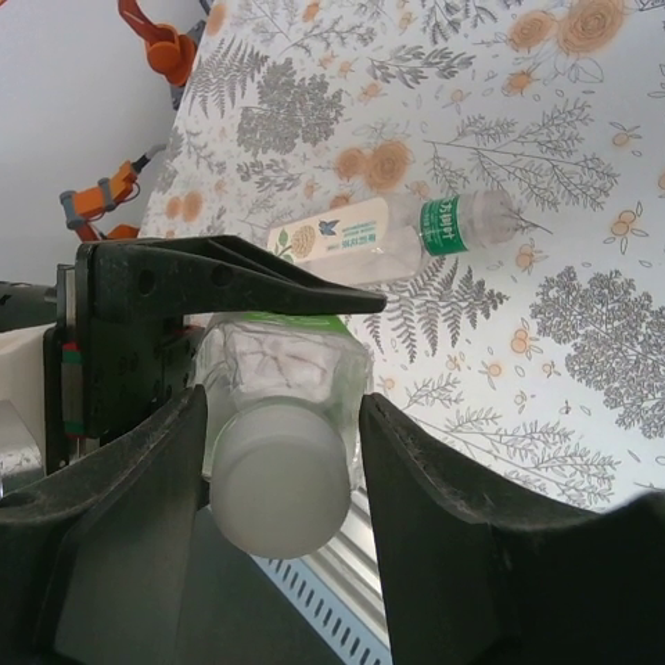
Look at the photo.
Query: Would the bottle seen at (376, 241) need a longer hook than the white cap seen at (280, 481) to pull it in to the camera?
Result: yes
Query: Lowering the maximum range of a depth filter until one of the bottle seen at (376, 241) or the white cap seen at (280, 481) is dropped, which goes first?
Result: the bottle
